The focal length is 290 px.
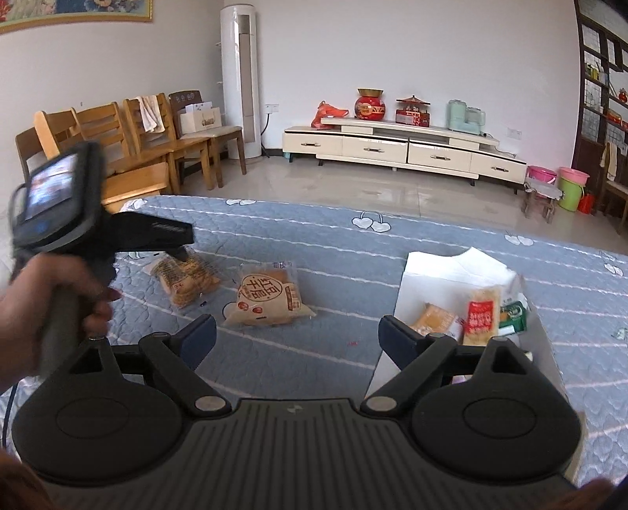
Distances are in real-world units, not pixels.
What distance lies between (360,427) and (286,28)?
2.997 m

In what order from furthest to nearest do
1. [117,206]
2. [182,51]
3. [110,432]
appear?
[182,51], [117,206], [110,432]

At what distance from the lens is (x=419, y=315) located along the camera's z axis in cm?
32.3

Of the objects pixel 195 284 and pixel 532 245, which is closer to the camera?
pixel 195 284

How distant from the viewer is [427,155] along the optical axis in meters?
2.189

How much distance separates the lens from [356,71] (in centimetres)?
223.6

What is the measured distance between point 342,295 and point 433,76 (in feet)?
8.229

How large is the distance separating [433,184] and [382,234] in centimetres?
202.9

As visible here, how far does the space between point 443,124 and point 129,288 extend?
8.622 feet

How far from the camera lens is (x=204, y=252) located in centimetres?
45.3

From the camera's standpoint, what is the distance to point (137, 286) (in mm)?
381

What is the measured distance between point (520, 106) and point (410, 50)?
1.110 metres

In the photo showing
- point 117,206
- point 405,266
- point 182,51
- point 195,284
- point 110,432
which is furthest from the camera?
point 182,51

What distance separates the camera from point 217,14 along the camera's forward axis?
214.5 centimetres

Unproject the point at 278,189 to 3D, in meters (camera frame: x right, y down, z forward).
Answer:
(-0.145, -0.419, 2.101)

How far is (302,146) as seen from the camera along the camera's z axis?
255.5 cm

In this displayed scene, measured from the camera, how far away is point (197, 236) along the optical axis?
50.5 cm

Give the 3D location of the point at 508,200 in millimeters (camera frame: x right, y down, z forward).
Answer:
(1694, -381, 1918)

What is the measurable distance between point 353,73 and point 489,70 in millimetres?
1251

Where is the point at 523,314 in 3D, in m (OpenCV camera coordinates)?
(0.241, 0.072, 0.241)

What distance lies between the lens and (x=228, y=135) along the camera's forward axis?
2.075 metres

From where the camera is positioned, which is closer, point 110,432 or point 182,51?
point 110,432

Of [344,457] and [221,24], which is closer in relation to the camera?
[344,457]
